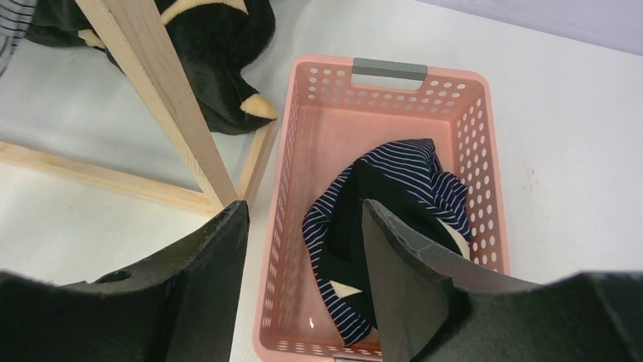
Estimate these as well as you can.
Could you tell me how far to the left or right the pink basket at (346, 116) is from the fingers? Give it in centimetres. -> 5 cm right.
How far does the hand have to reach forward to get level with the pink basket at (346, 116)? Give it in centimetres. -> 25 cm.
